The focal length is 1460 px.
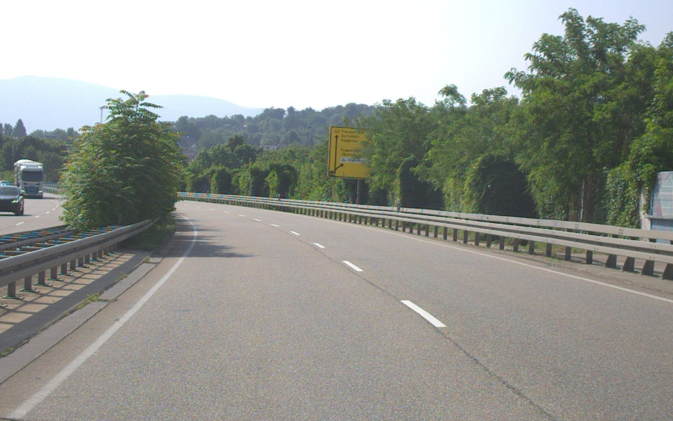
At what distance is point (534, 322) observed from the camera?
17216 millimetres

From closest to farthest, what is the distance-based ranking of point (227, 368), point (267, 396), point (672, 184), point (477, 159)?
point (267, 396) → point (227, 368) → point (672, 184) → point (477, 159)

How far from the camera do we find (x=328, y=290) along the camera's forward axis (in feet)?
72.5

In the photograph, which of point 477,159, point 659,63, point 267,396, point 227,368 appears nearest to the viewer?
point 267,396

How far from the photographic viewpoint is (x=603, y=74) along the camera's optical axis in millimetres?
44809

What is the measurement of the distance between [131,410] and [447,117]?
61398 millimetres

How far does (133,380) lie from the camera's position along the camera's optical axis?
11.9 meters

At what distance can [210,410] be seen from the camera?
10.2m

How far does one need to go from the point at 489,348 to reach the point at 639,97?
2987 cm

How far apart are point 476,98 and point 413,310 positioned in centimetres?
5237

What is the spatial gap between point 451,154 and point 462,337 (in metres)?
53.6

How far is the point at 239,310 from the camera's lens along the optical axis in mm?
18310

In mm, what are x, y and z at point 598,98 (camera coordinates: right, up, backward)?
(7858, 3344, -43991)

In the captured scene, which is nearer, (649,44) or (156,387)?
(156,387)

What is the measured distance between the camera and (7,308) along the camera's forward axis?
1709 centimetres

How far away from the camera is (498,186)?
5702 centimetres

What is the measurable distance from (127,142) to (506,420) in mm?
28397

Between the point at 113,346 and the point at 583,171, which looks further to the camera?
the point at 583,171

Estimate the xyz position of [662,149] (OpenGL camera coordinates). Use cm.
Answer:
(810, 150, -3644)

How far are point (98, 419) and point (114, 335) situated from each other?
223 inches

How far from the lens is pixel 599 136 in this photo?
1703 inches

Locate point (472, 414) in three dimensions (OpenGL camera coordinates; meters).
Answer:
(0.94, -1.39, -10.09)
